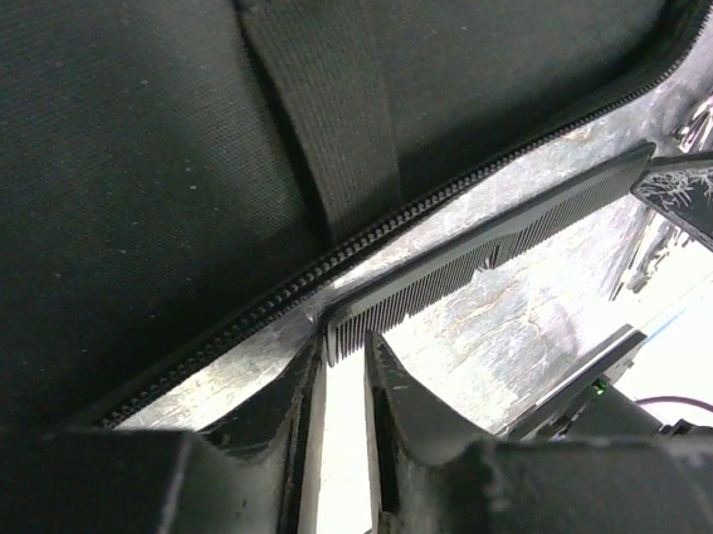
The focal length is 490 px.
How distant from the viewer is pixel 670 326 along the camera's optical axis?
57.7cm

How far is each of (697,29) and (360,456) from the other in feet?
0.638

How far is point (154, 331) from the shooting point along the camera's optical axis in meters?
0.090

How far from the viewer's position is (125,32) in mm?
61

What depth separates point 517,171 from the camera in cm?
16.8

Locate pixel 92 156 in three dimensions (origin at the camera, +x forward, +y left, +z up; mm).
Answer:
(69, 37, 16)

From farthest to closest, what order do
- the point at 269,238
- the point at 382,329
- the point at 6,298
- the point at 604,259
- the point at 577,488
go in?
1. the point at 604,259
2. the point at 382,329
3. the point at 269,238
4. the point at 6,298
5. the point at 577,488

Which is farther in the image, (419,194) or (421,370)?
(421,370)

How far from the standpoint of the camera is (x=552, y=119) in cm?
12.2

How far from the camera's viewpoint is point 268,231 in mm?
95

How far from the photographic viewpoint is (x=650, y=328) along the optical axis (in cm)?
51.1

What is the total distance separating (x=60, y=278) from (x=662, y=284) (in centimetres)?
46.8

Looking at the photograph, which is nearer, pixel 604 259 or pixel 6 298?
pixel 6 298

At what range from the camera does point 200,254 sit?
8.9 cm

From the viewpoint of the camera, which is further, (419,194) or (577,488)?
(419,194)

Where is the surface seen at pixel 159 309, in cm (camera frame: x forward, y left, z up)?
(8.9, 3.6, -0.8)

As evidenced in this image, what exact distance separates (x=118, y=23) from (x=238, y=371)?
0.307 feet

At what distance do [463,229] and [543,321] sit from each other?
137 millimetres

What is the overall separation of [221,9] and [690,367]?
2.566 ft

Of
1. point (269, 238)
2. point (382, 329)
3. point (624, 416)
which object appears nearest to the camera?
point (269, 238)

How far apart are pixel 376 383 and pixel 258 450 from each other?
4.2 cm

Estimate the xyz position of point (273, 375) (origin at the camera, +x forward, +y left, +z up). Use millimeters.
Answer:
(145, 25, -32)

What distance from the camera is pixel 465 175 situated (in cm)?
11.2
